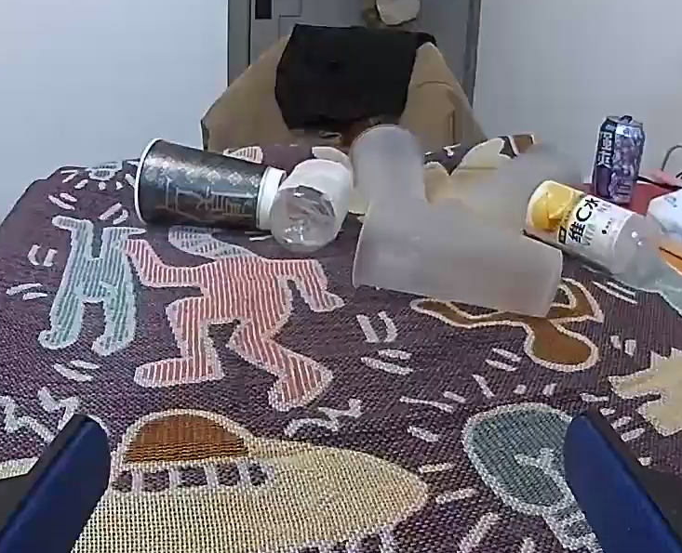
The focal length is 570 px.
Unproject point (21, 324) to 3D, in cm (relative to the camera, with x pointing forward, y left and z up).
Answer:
(37.0, 23.2, -3.7)

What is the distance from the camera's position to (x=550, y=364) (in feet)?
1.244

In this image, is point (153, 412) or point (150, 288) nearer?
point (153, 412)

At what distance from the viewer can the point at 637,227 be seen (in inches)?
18.96

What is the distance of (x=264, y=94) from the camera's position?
118.0 cm

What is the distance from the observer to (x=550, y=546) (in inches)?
9.62

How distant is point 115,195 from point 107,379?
31.7 centimetres

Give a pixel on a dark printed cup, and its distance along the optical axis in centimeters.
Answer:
(200, 198), 52.7 centimeters

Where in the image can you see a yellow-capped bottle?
(591, 221)

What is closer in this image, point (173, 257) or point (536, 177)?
point (173, 257)

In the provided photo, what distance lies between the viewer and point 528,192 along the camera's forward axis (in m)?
0.566

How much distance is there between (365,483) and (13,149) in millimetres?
1862

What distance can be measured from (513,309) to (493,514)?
0.202 m

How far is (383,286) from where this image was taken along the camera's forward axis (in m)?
0.449

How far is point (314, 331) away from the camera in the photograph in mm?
410

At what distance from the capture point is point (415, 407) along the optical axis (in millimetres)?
332

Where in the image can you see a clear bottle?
(307,207)

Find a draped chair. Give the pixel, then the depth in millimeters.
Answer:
(344, 82), 1135 millimeters

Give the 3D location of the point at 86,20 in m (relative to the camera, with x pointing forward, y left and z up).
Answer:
(1.565, 0.814, 0.812)

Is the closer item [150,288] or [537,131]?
[150,288]

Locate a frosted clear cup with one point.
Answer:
(456, 258)

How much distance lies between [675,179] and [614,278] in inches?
18.23
